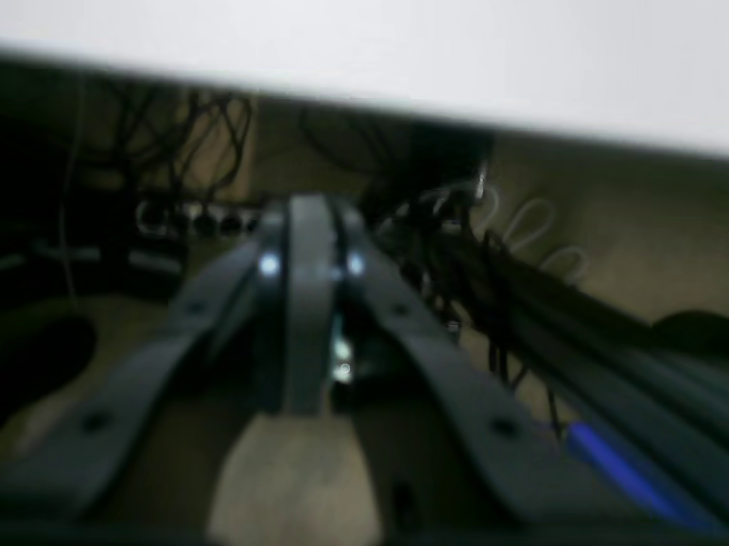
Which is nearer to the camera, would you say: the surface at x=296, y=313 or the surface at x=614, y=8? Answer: the surface at x=296, y=313
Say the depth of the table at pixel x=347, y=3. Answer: 12.6cm
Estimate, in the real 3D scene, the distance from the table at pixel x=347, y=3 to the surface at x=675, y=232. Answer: 97.4cm
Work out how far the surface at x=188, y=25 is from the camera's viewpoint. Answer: 12.3cm
